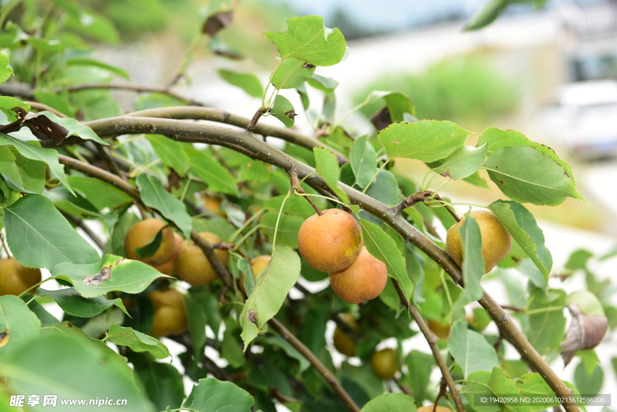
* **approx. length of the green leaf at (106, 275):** 8.1 centimetres
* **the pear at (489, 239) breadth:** 5.1 centimetres
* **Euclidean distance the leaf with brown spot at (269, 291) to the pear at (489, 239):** 17.3 centimetres
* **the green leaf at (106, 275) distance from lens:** 53.3 centimetres
